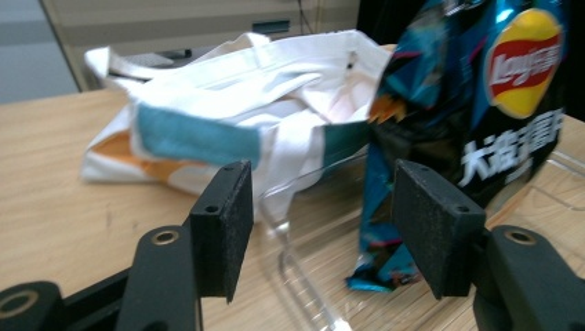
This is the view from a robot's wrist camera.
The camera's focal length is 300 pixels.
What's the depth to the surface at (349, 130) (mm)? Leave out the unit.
226
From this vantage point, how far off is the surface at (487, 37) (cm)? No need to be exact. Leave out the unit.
15
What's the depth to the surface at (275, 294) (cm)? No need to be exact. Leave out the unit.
23
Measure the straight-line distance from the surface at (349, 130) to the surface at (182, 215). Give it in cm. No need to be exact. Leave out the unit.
17
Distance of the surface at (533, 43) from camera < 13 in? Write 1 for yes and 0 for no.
1
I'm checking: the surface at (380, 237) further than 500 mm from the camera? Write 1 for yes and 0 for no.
0
